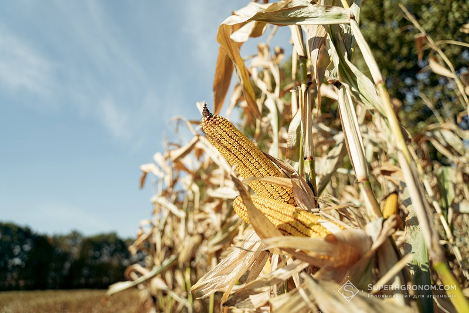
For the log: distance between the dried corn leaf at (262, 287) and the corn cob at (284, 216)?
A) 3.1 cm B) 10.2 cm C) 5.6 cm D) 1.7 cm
B

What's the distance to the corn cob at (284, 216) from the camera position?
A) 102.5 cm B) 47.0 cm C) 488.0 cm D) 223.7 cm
B

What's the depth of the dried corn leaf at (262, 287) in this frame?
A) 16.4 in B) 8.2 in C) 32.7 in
A

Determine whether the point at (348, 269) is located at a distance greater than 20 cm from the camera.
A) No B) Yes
B

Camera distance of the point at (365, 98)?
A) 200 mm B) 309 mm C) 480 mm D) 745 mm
C

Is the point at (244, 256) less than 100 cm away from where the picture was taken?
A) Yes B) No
A

